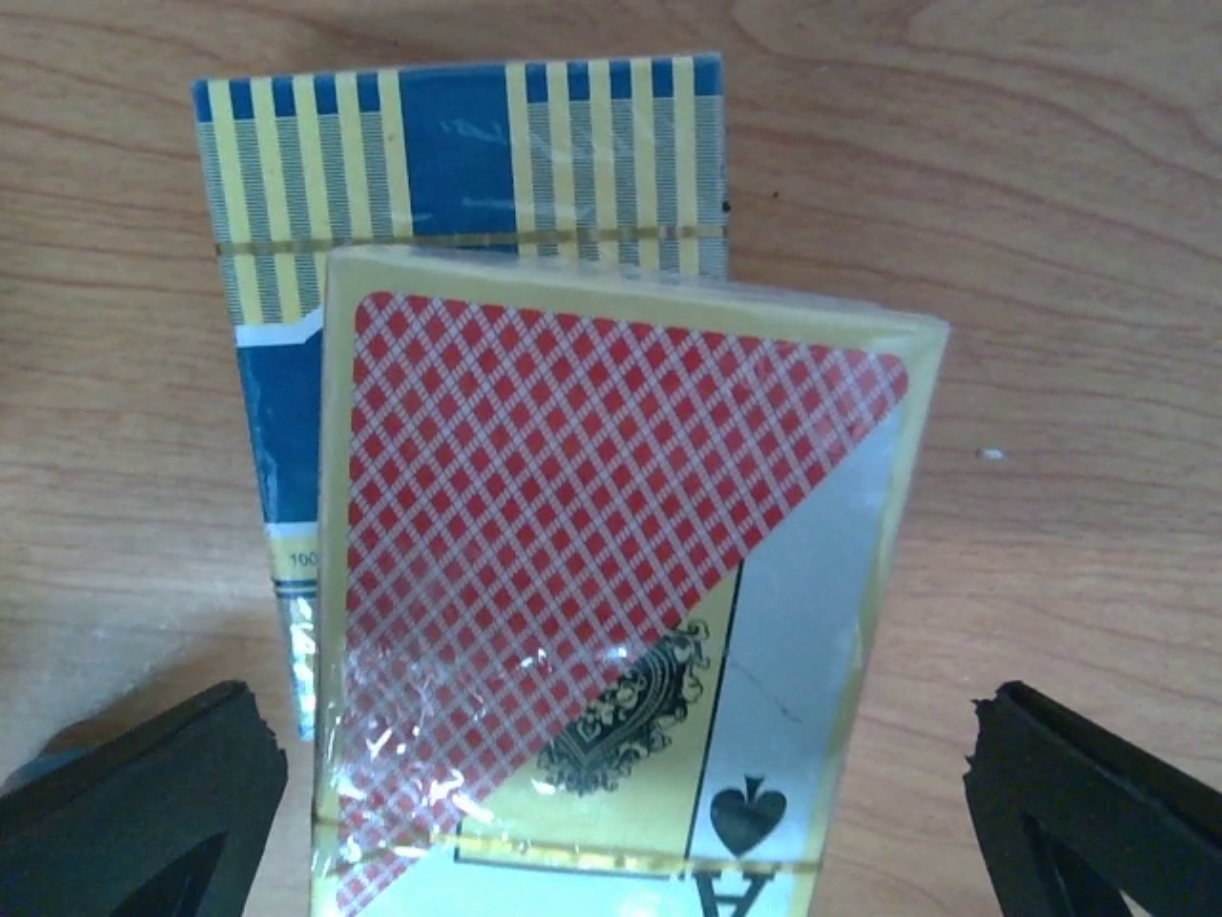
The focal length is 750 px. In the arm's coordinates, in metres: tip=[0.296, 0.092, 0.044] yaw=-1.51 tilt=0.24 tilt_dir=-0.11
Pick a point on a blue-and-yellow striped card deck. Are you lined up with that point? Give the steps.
Blue-and-yellow striped card deck: pixel (457, 191)
Going straight down, the gripper lands at: (620, 722)
Offset right in the picture ≈ -0.020 m
Offset up in the picture ≈ 0.066 m
Picture right, in the arm's axes = (cos(yaw), sin(yaw)) = (cos(-1.51), sin(-1.51)) = (0.061, -0.998)
Picture up, in the arm's axes = (-sin(yaw), cos(yaw)) = (0.998, 0.061)
Move = offset right · picture right + offset up · picture up = -0.020 · (0.061, -0.998) + 0.066 · (0.998, 0.061) = (0.065, 0.024) m
Goal = tip + move = (0.296, 0.092) + (0.065, 0.024) = (0.361, 0.116) m
Distance to move = √(0.065² + 0.024²) = 0.069 m
Lined up (within 0.02 m)? 0.069 ≥ 0.02, so no
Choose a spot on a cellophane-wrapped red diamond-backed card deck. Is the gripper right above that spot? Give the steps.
Cellophane-wrapped red diamond-backed card deck: pixel (611, 574)
Going straight down, the gripper lands at: (620, 722)
Offset right in the picture ≈ -0.001 m
Offset up in the picture ≈ 0.024 m
Picture right, in the arm's axes = (cos(yaw), sin(yaw)) = (cos(-1.51), sin(-1.51)) = (0.061, -0.998)
Picture up, in the arm's axes = (-sin(yaw), cos(yaw)) = (0.998, 0.061)
Move = offset right · picture right + offset up · picture up = -0.001 · (0.061, -0.998) + 0.024 · (0.998, 0.061) = (0.024, 0.002) m
Goal = tip + move = (0.296, 0.092) + (0.024, 0.002) = (0.320, 0.094) m
Distance to move = √(0.024² + 0.002²) = 0.024 m
Lined up (within 0.02 m)? 0.024 ≥ 0.02, so no
